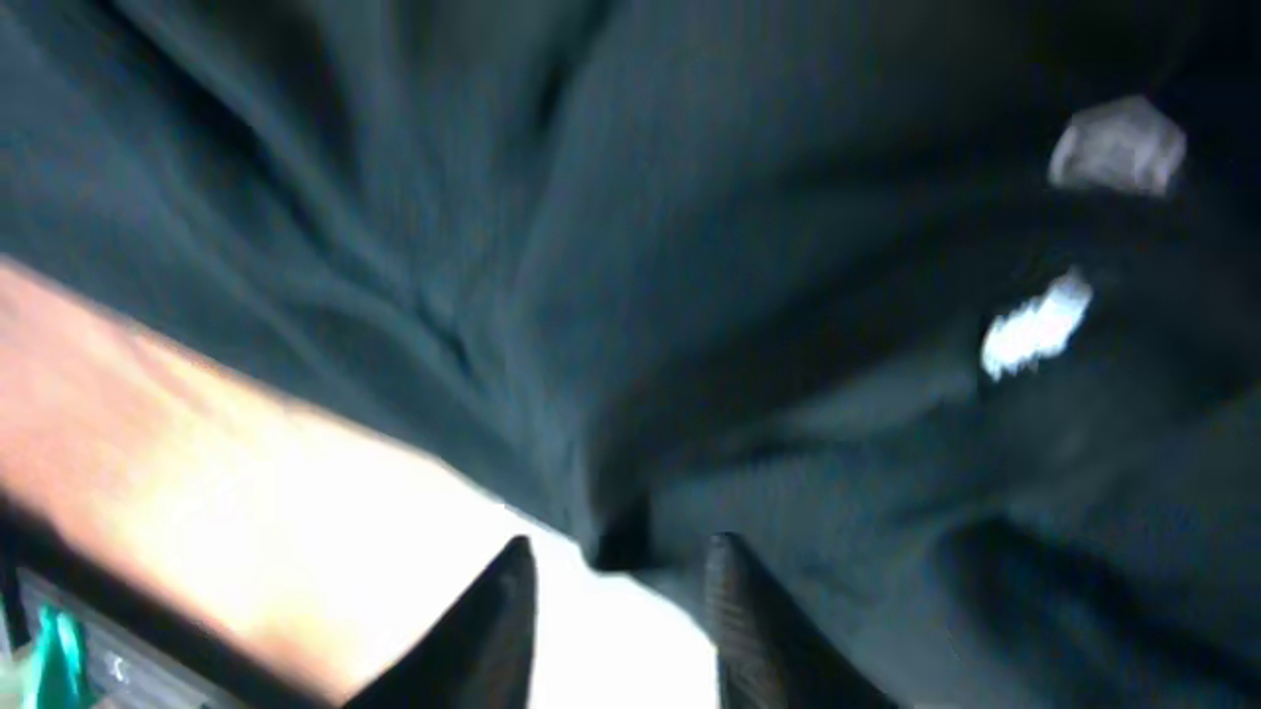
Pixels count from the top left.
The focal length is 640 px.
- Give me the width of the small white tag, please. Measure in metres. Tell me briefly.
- A gripper closing on the small white tag needs an opening of about 0.013 m.
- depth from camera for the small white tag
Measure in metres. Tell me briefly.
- The small white tag has a depth from the camera of 0.137 m.
